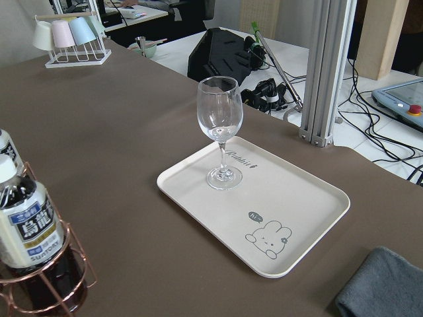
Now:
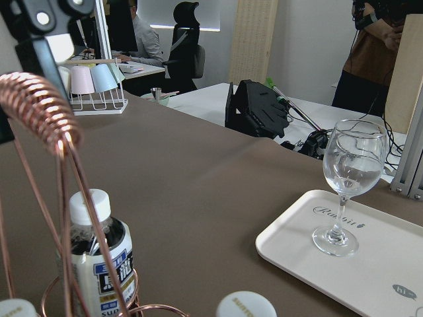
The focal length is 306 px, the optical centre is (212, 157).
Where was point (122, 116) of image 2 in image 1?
[101, 67]
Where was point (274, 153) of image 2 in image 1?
hidden
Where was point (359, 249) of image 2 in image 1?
[240, 185]
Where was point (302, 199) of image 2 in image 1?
[215, 144]
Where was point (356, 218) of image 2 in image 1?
[254, 160]
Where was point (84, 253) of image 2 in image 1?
out of view
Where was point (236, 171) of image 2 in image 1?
[176, 119]
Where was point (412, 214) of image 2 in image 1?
[303, 158]
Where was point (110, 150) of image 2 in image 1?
[80, 100]
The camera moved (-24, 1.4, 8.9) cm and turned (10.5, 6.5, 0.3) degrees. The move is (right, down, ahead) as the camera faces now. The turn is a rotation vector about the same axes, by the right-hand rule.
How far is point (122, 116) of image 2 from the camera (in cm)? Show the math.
In image 1: (101, 67)
Lens distortion: small
Without the rotation = (101, 67) rotated by (-10.5, -6.5, -0.3) degrees = (64, 123)
Shift in x = 64 - 122 = -58 px
Pixels from centre = 64 - 212 = -148 px
Depth = (focal length × move right - pixels from centre × move ahead) / shift = (306 × (-24) - (-148) × 8.9) / (-58) = (-7344 - (-1317.2)) / (-58) = -6026.8 / (-58) = 103.9 cm
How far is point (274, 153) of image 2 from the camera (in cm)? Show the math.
In image 1: hidden, so can't triangulate
Estimated depth ≈ 77.2 cm
